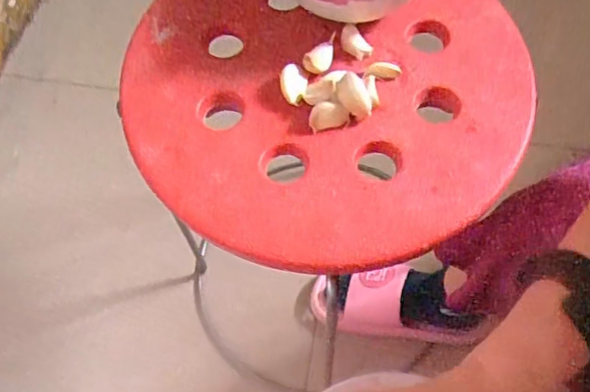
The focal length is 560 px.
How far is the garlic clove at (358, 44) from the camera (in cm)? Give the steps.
Opposite edges: (344, 26), (368, 57)
Actual size ≈ 2.9 cm
Size in the image = sqrt((368 - 344)^2 + (57 - 26)^2) = 39 px
Distance from the camera = focal length * actual size / size in the image = 560 * 2.9 / 39 = 41.6 cm
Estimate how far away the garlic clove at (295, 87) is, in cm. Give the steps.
Opposite edges: (293, 63), (293, 105)
Actual size ≈ 3.0 cm
Size in the image = 105 - 63 = 42 px
Distance from the camera = focal length * actual size / size in the image = 560 * 3.0 / 42 = 40.0 cm
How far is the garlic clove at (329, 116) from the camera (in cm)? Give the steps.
Opposite edges: (308, 118), (350, 117)
Actual size ≈ 2.9 cm
Size in the image = sqrt((350 - 308)^2 + (118 - 117)^2) = 42 px
Distance from the camera = focal length * actual size / size in the image = 560 * 2.9 / 42 = 38.7 cm
